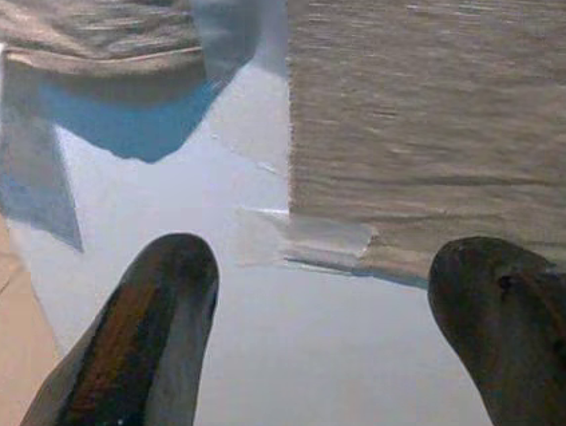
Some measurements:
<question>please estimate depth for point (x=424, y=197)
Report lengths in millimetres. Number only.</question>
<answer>259</answer>
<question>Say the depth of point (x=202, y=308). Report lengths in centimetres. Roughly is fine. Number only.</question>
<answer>9</answer>
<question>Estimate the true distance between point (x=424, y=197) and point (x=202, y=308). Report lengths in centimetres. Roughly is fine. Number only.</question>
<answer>19</answer>
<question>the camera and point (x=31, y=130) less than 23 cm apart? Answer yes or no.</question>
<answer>No</answer>
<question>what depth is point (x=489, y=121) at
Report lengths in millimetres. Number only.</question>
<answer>222</answer>
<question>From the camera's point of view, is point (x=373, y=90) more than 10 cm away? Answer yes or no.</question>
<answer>Yes</answer>
